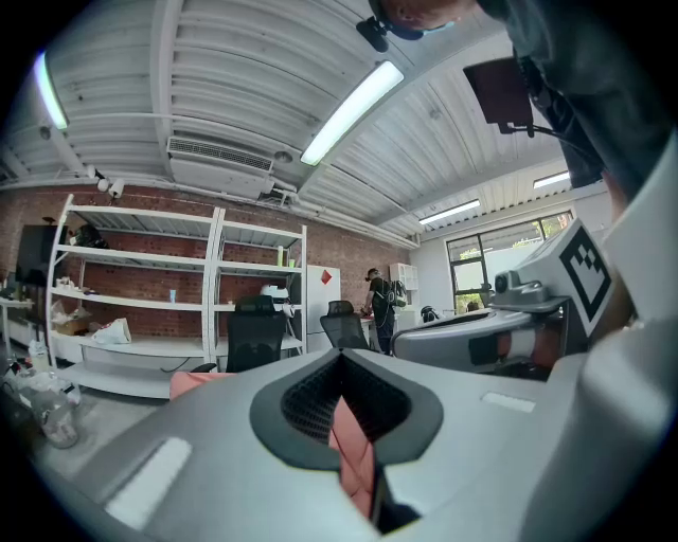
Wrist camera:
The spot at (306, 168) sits 6.7 feet from the camera.
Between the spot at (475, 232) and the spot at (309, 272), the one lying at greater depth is the spot at (475, 232).
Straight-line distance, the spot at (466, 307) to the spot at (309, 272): 14.5 feet.
